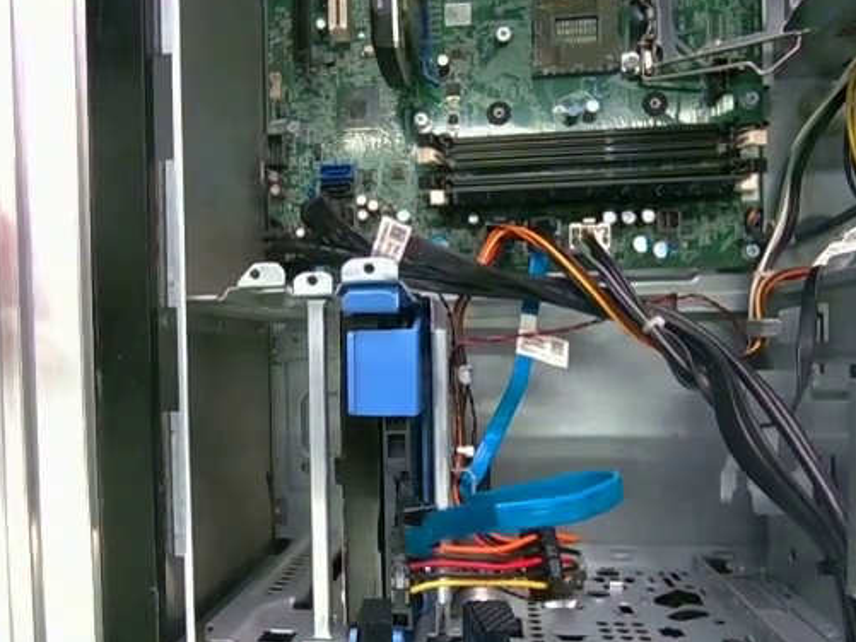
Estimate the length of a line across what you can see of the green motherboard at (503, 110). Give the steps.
Physical size: about 24.5 cm
Opposite edges: (269, 110), (764, 110)
Size in the image = 764 - 269 = 495 px
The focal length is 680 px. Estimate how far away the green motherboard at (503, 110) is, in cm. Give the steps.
Depth = focal length * physical size / size in the image = 680 * 24.5 / 495 = 33.7 cm
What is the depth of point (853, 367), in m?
0.246
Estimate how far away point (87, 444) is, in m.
0.395
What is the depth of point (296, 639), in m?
0.222
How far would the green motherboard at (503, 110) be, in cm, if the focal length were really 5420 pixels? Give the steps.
Depth = focal length * physical size / size in the image = 5420 * 24.5 / 495 = 268.3 cm
